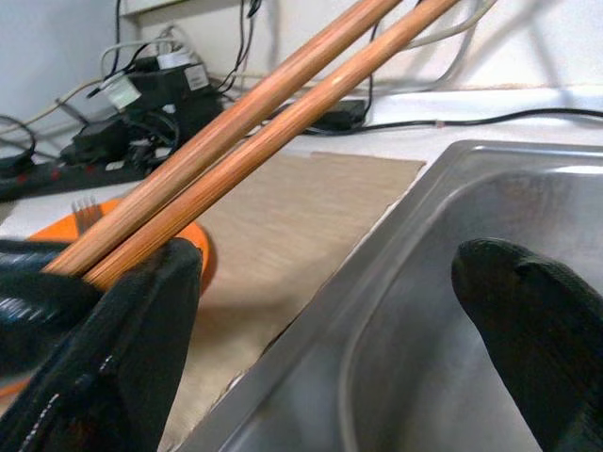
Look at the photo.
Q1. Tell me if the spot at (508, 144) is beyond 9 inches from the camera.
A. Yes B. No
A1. A.

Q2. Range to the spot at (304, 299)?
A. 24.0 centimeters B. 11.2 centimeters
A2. A.

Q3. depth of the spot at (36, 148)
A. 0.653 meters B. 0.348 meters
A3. A.

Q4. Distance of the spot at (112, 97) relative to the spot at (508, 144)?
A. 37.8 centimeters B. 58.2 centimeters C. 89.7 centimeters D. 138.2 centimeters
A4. B.

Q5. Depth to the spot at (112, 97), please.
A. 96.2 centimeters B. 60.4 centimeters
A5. B.

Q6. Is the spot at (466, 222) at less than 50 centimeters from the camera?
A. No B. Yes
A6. B.

